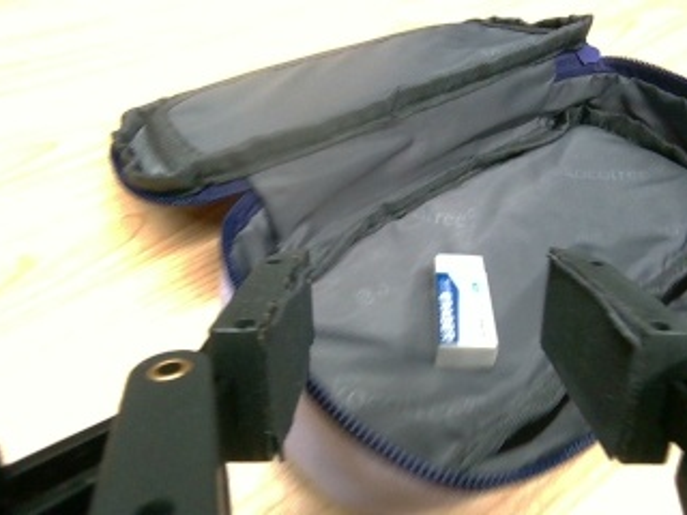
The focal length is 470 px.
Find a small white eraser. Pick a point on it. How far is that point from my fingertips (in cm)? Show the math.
Where the fingertips would meet: at (422, 288), depth ≈ 11.4 cm
Small white eraser: at (469, 340), depth ≈ 14.3 cm
Ahead = object depth − fingertip depth = 14.3 − 11.4 = 2.9 cm
Right of the fingertips ≈ 1.7 cm
Down from the fingertips ≈ 1.8 cm
Distance = √(ahead² + right² + down²) = √(2.9² + 1.7² + 1.8²) = 3.8 cm
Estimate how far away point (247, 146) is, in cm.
15.3
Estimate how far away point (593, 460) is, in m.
0.148
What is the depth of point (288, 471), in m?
0.139
